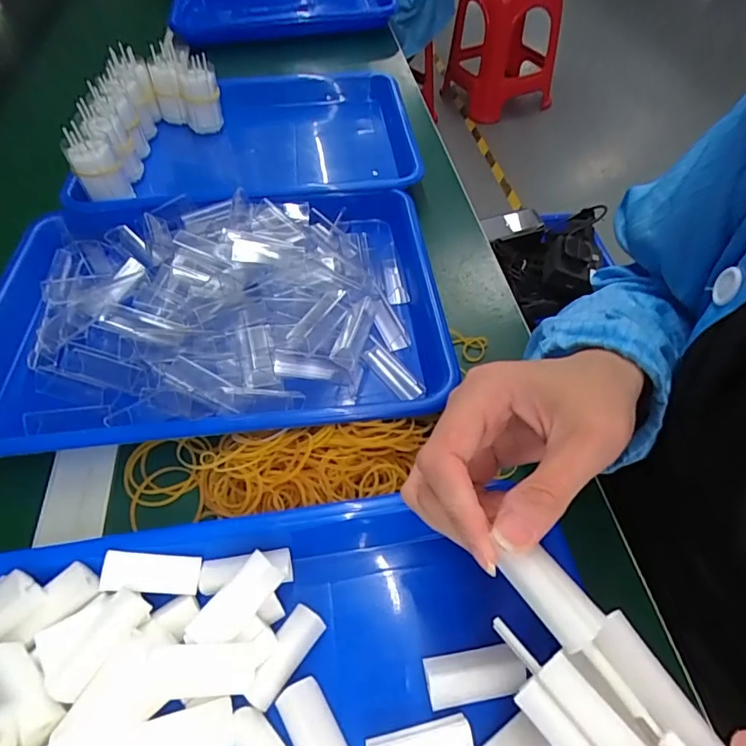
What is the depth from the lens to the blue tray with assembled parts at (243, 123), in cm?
50.5
